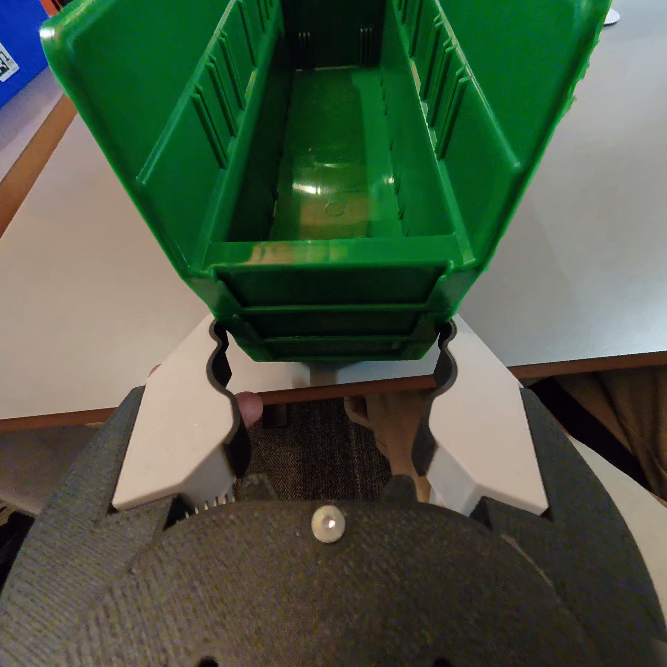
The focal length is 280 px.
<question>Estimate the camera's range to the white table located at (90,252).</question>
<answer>Looks like 0.245 m.</answer>
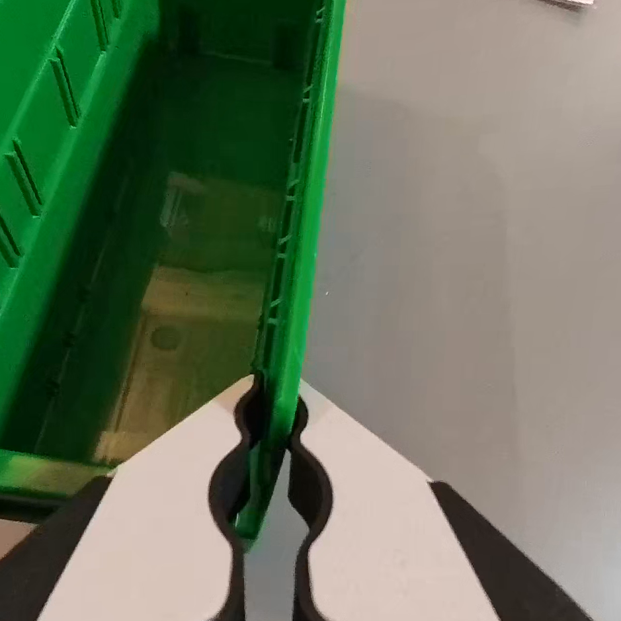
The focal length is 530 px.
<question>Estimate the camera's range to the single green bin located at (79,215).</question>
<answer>Looks like 0.225 m.</answer>
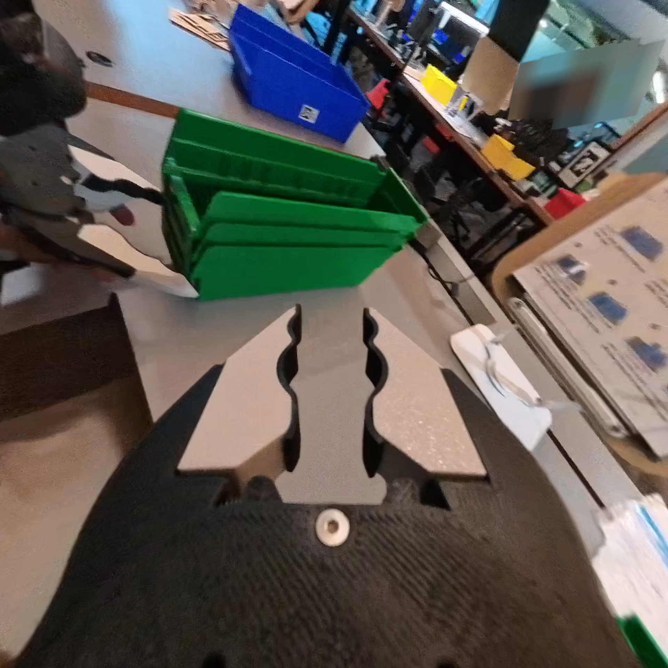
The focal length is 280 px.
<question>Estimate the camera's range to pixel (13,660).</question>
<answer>Looks like 0.197 m.</answer>
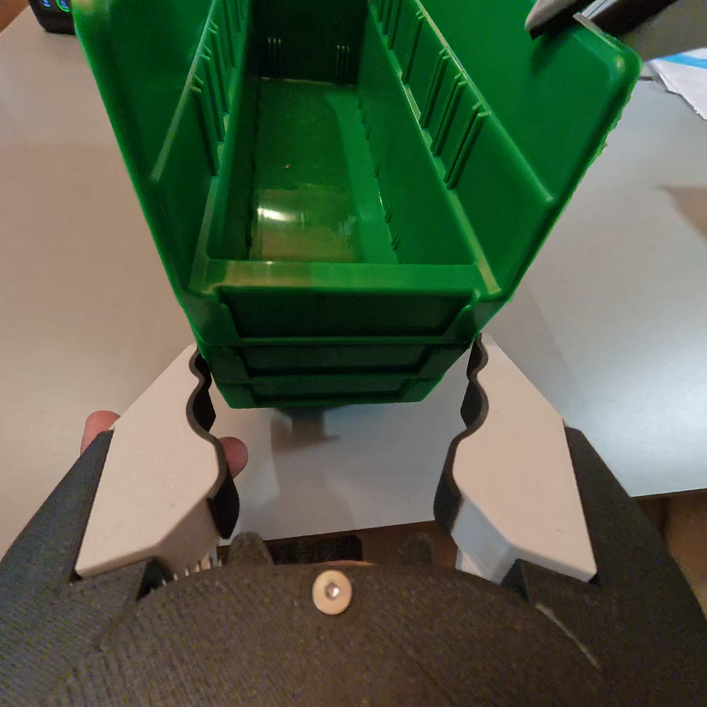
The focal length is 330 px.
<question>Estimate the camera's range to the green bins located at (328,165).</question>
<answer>Looks like 0.226 m.</answer>
